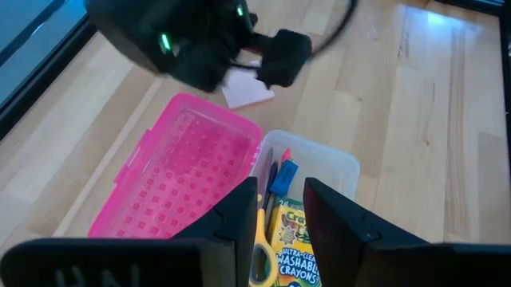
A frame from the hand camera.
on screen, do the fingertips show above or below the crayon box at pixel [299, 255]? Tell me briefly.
In the photo, the fingertips are above the crayon box at pixel [299, 255].
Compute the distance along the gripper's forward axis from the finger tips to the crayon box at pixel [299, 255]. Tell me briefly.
12.9 cm along the approach axis.
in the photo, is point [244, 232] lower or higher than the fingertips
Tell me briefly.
In the photo, point [244, 232] appears lower than the fingertips.
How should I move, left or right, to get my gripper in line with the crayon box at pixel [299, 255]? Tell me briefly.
Should be right.
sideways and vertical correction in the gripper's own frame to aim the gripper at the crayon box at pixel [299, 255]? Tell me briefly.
You'd move 3.6 cm right and 15.5 cm down.
